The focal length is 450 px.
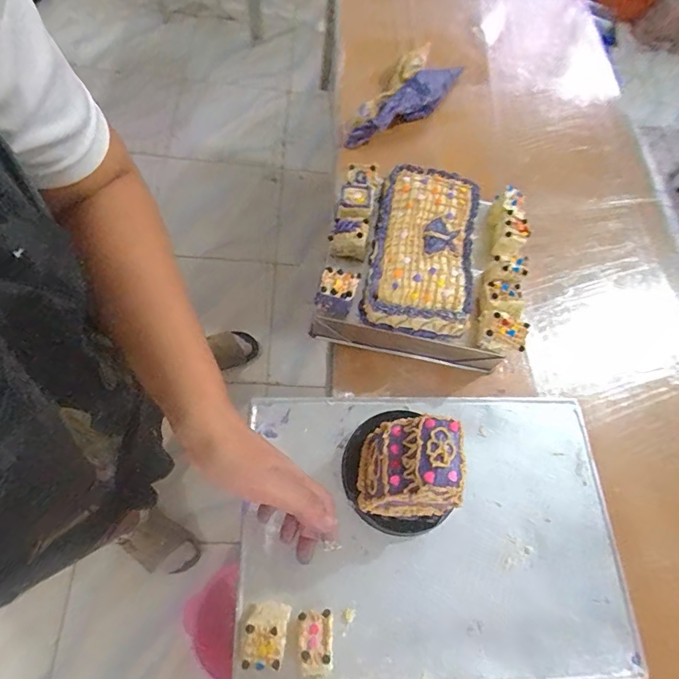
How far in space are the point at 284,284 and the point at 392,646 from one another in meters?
1.112

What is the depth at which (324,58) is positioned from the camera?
1517 millimetres

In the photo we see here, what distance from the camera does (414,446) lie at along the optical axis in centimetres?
35.8

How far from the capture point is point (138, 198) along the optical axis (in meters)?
0.331

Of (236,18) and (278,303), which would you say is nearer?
(278,303)

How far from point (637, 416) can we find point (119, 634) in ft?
3.556

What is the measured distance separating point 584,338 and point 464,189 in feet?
0.733

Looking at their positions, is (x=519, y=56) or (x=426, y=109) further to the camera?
(x=519, y=56)

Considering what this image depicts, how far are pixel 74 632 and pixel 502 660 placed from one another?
0.990 metres

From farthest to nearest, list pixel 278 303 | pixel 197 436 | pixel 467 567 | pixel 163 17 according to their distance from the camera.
pixel 163 17 > pixel 278 303 > pixel 467 567 > pixel 197 436

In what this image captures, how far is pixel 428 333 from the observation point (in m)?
0.453

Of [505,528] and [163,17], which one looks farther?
[163,17]

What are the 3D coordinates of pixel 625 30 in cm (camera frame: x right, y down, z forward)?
(105.3, -113.9, 164.5)

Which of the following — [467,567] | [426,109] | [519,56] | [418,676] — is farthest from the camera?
[519,56]

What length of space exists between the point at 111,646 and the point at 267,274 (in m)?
1.004

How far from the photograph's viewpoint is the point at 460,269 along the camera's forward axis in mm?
444

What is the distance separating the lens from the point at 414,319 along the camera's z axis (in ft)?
1.405

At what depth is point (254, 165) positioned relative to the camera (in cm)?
157.9

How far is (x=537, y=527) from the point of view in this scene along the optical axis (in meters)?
0.432

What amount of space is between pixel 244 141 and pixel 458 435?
1582 mm

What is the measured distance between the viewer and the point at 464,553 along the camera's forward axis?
0.423 meters

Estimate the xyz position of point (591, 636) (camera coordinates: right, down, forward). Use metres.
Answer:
(0.222, 0.261, 0.394)

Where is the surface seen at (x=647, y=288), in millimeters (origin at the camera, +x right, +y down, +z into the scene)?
(377, -63, 547)
